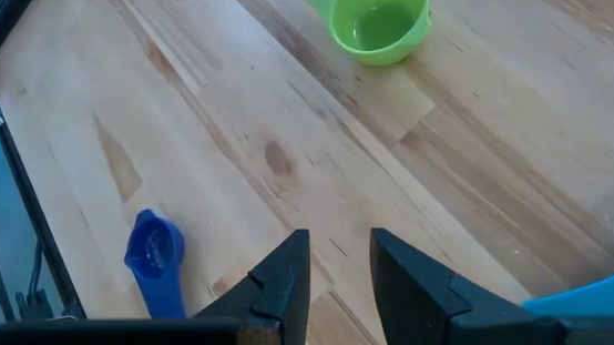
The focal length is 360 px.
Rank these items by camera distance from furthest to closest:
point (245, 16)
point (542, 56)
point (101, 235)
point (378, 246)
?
point (101, 235) > point (245, 16) > point (542, 56) > point (378, 246)

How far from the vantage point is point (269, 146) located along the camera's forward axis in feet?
0.96

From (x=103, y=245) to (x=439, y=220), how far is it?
0.32 metres

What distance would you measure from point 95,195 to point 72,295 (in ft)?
0.34

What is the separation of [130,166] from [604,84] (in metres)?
0.38

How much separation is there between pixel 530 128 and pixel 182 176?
0.27m

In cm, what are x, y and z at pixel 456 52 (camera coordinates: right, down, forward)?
(10.0, -8.0, 24.2)

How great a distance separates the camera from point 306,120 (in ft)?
0.92

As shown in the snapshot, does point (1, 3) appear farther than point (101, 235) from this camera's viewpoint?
Yes

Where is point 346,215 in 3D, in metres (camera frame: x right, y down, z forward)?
(0.028, 0.031, 0.255)

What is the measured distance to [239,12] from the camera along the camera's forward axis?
0.33 metres

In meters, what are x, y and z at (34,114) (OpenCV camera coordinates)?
(-0.336, -0.071, 0.444)

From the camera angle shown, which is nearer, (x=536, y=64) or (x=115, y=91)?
(x=536, y=64)

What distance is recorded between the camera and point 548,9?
223mm

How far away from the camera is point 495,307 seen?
61 mm

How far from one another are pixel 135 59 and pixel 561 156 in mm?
386

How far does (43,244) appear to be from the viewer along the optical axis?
0.39 m

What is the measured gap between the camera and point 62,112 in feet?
1.38

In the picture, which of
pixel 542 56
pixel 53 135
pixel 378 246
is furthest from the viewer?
pixel 53 135

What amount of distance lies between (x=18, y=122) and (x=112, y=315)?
11.73 inches

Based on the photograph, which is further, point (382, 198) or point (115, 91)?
point (115, 91)

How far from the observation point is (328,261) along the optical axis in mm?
255

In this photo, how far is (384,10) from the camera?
264mm
